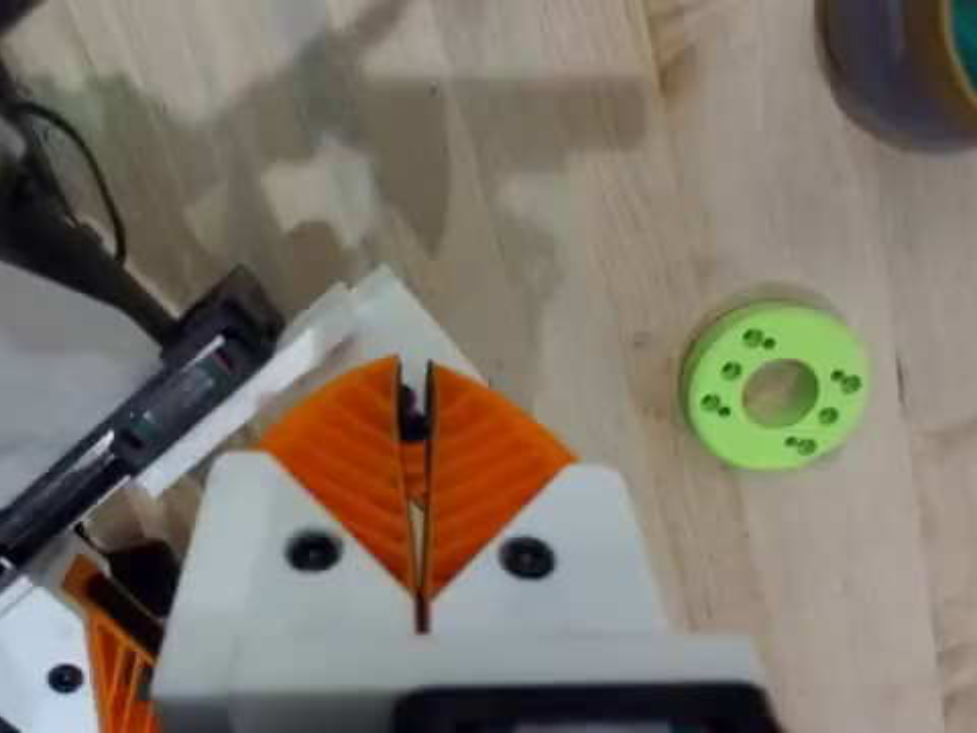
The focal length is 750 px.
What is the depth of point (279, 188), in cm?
36.1
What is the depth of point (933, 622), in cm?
44.0
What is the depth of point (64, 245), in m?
0.184
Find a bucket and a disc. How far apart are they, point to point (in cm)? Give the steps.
Bucket: pixel (939, 64), depth: about 25.7 cm
Disc: pixel (776, 383), depth: about 39.0 cm
Difference across the image: about 11.6 cm
Depth difference = 39.0 - 25.7 = 13.3 cm
Straight-line distance = sqrt(difference across the image^2 + depth difference^2) = sqrt(11.6^2 + 13.3^2) = 17.6 cm
